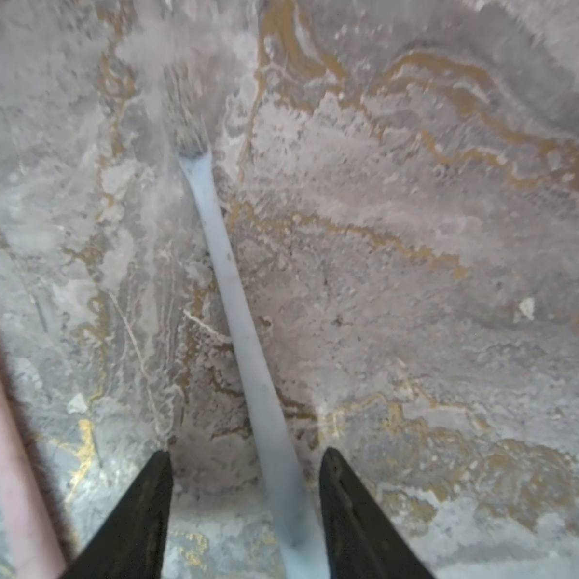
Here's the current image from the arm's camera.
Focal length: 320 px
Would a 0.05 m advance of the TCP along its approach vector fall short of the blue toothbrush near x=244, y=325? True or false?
False
